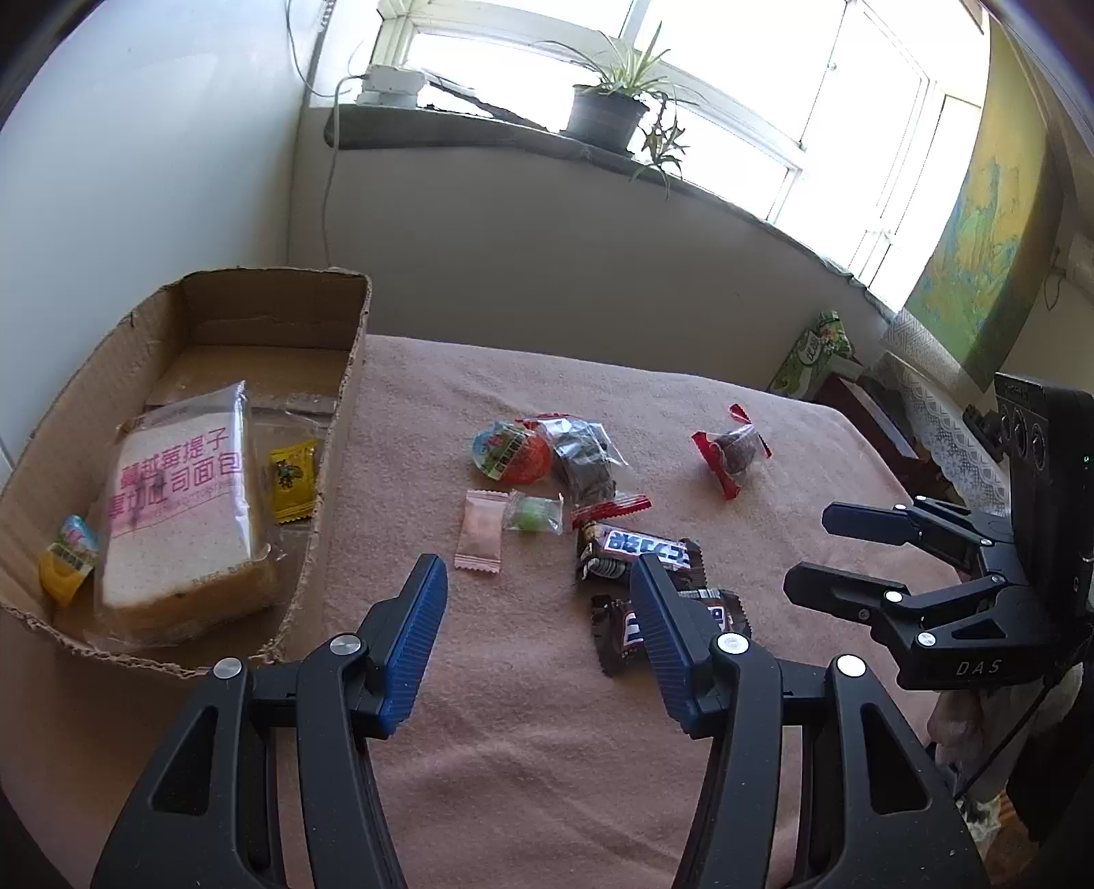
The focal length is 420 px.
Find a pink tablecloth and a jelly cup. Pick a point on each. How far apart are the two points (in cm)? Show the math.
Pink tablecloth: at (548, 739), depth ≈ 13.9 cm
Jelly cup: at (510, 452), depth ≈ 23.6 cm
Difference across the image ≈ 11.6 cm
Depth difference = 23.6 - 13.9 = 9.7 cm
Distance = √(difference across the image² + depth difference²) = √(11.6² + 9.7²) = 15.1 cm
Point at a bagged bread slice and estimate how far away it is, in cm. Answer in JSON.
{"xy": [178, 507], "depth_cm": 11.9}
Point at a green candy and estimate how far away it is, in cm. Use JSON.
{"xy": [534, 515], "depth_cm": 21.2}
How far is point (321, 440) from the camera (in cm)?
21.4
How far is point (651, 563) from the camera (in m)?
0.100
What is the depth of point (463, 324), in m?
0.735
